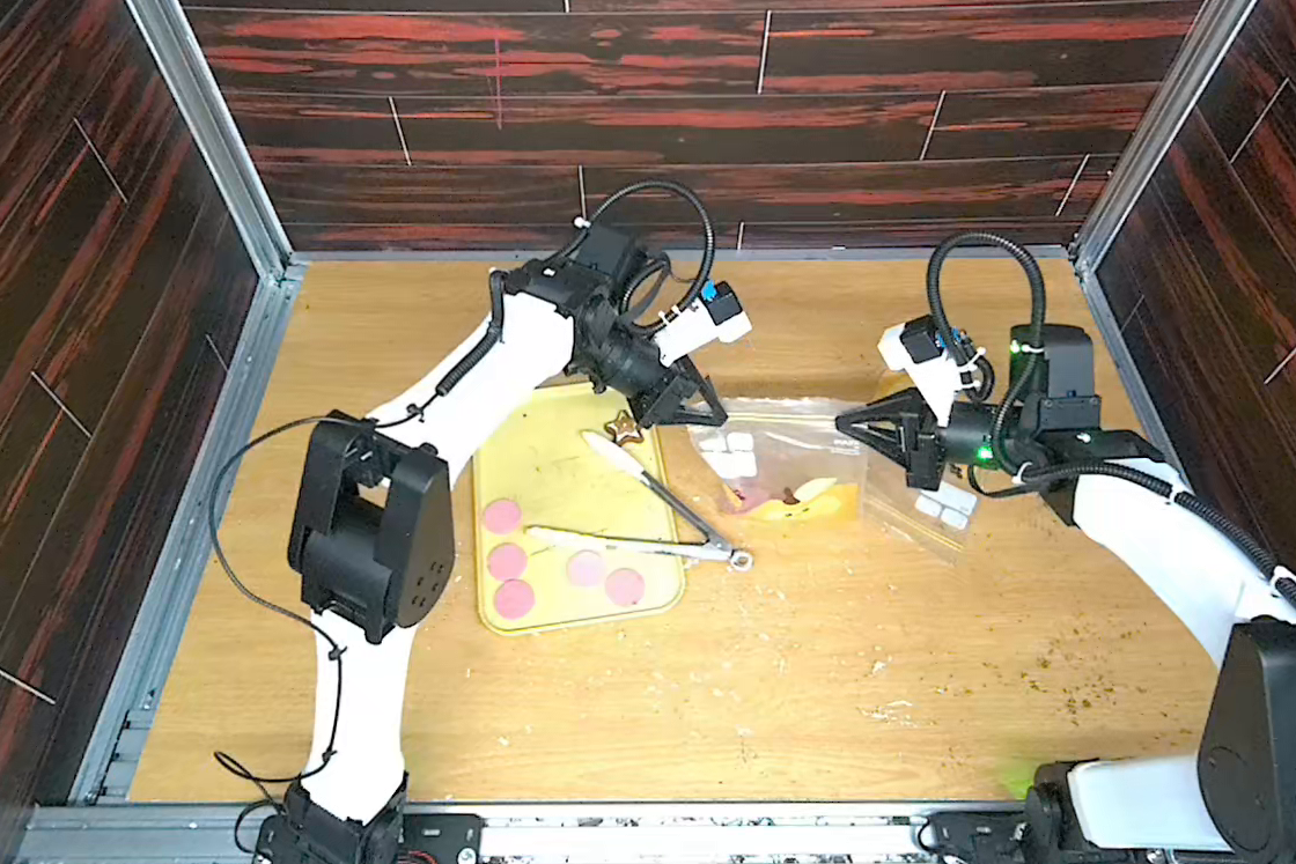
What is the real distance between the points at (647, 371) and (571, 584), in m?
0.288
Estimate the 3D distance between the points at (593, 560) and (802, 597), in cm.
22.8
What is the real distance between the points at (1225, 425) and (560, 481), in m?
0.764
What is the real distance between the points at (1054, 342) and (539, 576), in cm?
56.9
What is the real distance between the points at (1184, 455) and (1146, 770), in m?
0.603
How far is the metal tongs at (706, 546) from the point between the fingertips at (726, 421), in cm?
15.5
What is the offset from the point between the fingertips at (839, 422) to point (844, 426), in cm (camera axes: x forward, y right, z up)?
-0.5, 0.3, -0.3
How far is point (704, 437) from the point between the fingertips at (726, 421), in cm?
2.7
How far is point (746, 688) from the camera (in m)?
0.848
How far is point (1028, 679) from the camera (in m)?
0.853
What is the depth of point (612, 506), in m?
0.979
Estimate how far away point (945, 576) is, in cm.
92.4
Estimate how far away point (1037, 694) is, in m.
0.847
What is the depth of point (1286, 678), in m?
0.423
